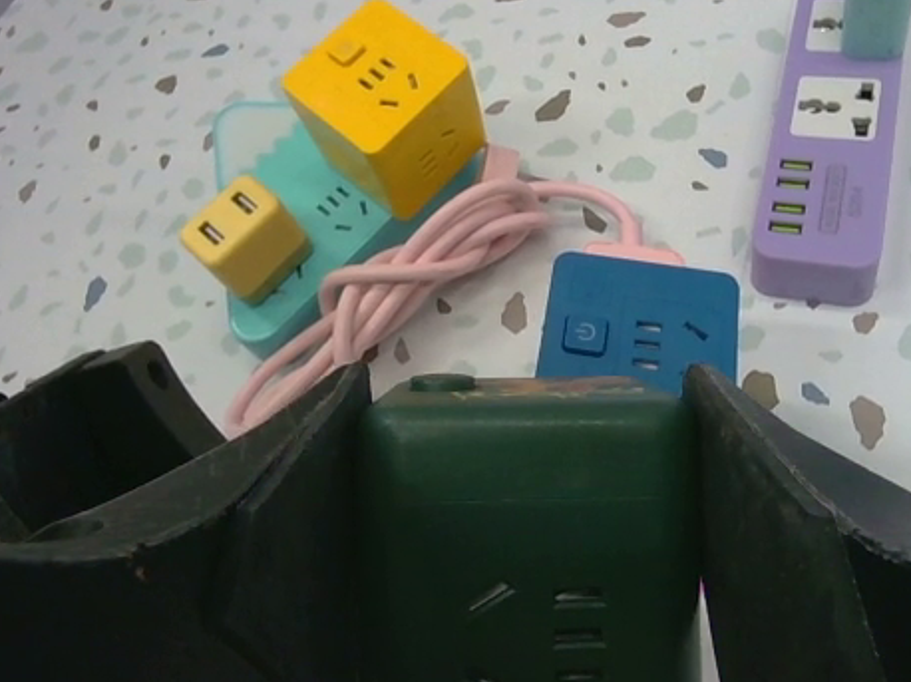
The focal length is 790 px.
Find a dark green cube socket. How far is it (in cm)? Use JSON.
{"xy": [530, 559], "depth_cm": 12.1}
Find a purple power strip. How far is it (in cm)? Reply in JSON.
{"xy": [838, 162], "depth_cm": 31.7}
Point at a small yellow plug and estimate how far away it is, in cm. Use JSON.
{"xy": [245, 237], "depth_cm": 31.5}
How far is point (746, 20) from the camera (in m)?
0.411
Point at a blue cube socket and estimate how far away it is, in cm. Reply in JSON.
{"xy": [639, 325], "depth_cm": 24.0}
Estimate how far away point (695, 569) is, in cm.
12.6
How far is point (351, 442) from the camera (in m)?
0.128
